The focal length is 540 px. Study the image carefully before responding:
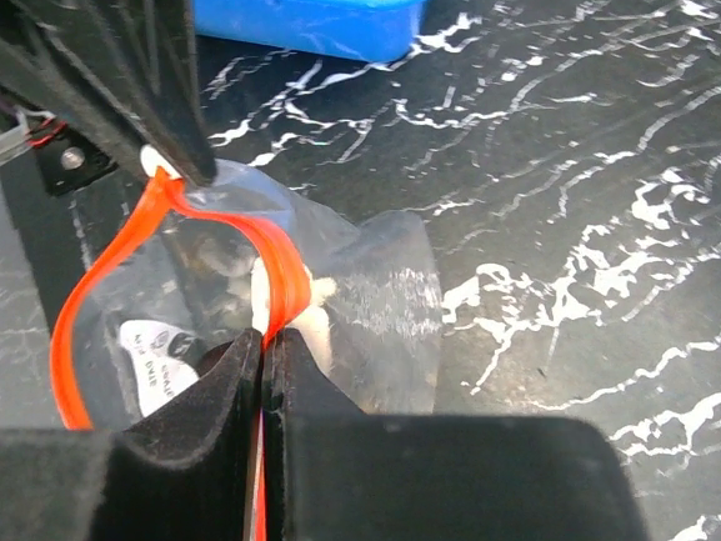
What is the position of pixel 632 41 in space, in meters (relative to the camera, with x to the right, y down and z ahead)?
(0.192, -0.163, 0.409)

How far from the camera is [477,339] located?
1.261 feet

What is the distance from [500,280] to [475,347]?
5.0cm

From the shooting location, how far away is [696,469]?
35.9 cm

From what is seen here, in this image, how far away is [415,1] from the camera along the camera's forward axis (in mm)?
304

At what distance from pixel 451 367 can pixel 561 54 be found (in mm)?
241

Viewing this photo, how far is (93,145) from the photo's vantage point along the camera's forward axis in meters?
0.44

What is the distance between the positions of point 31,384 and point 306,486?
18.53 inches

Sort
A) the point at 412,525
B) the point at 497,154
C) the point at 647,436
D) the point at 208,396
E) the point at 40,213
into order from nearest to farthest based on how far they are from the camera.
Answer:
the point at 412,525, the point at 208,396, the point at 647,436, the point at 497,154, the point at 40,213

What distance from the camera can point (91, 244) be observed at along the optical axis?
0.43 meters

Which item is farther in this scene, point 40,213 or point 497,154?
point 40,213

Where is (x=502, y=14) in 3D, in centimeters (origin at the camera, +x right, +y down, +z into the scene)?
(10.6, -19.3, 42.3)

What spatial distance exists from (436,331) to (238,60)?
0.891ft

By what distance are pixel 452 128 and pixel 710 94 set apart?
17.1cm

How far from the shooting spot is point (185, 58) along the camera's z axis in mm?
193

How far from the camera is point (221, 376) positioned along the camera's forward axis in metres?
0.10

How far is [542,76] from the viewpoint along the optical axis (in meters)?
0.41

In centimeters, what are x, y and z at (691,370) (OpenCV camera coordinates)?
(20.9, 6.4, 36.9)

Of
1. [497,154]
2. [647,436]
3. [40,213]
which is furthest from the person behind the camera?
[40,213]

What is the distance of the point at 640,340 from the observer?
0.38 m

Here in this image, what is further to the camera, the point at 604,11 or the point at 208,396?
the point at 604,11

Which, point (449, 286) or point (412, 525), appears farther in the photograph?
point (449, 286)

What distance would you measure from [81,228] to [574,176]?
384 millimetres
